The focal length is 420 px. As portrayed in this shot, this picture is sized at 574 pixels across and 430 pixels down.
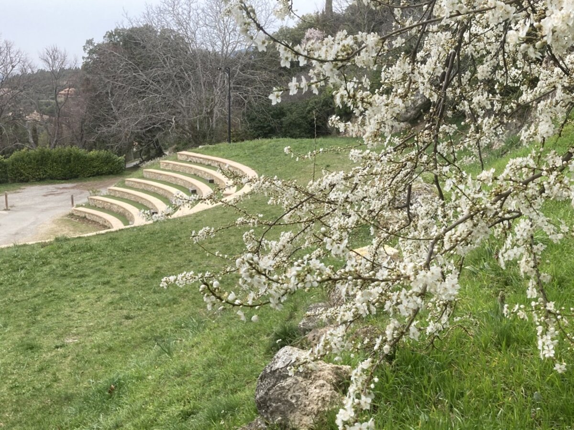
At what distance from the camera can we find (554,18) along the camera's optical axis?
1101 millimetres

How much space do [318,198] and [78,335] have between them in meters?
5.03

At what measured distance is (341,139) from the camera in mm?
17672

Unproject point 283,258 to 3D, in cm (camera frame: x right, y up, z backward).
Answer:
(-2, -24, -233)

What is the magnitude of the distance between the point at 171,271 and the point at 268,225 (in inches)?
227

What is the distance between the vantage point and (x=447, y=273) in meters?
1.92

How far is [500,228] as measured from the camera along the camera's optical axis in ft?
6.95

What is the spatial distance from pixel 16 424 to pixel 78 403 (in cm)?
60

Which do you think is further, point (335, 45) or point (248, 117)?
point (248, 117)

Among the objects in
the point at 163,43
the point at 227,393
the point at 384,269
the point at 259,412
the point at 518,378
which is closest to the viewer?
the point at 384,269

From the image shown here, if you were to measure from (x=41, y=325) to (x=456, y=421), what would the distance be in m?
6.35

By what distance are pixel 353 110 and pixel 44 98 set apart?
4134cm

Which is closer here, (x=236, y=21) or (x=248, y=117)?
(x=236, y=21)

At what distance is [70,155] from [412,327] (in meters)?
28.0

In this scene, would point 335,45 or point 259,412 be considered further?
point 259,412

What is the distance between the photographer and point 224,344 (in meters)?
3.92

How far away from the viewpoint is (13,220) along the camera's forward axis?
599 inches

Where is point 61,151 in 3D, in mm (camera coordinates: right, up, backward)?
(-13468, 3822, -25312)

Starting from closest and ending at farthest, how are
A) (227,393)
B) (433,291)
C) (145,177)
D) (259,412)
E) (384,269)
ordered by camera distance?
(433,291) < (384,269) < (259,412) < (227,393) < (145,177)

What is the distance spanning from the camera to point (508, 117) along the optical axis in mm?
2148

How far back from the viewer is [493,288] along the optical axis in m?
2.77

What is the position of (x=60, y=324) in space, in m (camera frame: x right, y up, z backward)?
(-3.36, -1.63, -6.29)

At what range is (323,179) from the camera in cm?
252
